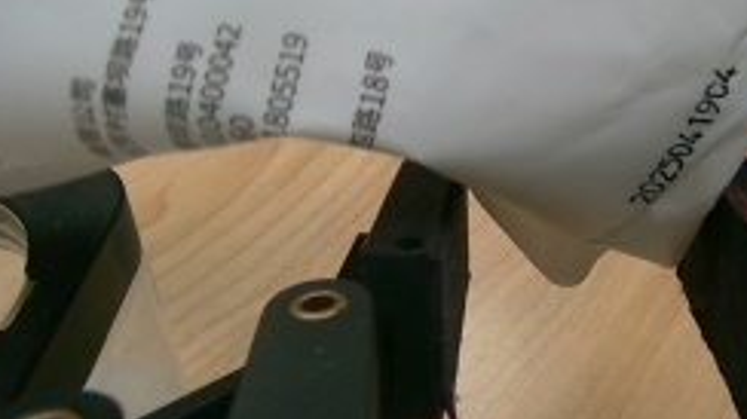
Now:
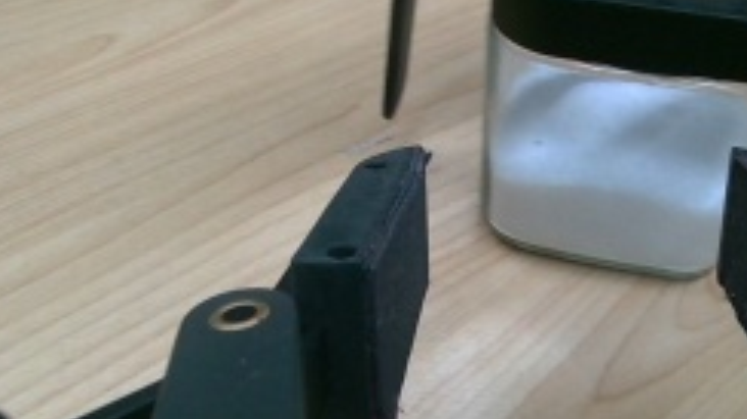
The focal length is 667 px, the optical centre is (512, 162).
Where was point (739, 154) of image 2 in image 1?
on the gripper
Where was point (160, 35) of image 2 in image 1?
out of view
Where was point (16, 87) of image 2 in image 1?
out of view
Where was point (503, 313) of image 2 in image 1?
out of view
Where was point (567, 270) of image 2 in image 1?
out of view
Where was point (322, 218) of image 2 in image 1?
on the gripper
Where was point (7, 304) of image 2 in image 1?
out of view
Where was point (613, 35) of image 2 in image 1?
out of view
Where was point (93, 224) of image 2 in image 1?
out of view
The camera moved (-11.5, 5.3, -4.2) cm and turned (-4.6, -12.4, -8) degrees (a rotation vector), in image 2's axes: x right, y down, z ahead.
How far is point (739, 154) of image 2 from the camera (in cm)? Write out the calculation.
Same point in image 1: it moves with the camera, so can't triangulate
Depth ~ 9.6 cm
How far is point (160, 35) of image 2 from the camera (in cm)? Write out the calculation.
Same point in image 1: out of view, so can't triangulate
Depth ~ 25.5 cm
